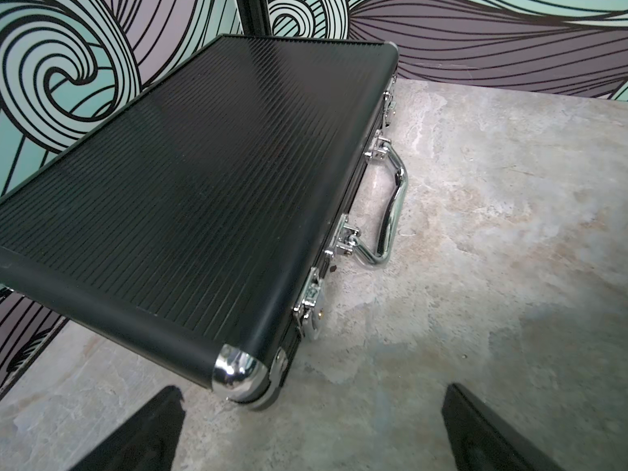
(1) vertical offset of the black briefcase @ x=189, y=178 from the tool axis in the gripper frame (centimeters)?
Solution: 4.1 cm up
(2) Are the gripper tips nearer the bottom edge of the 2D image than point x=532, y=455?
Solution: no
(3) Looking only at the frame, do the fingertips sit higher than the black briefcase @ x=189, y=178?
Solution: no
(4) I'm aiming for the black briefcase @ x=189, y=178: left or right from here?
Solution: left
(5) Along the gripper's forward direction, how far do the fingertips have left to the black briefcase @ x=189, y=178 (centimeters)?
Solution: 10.1 cm
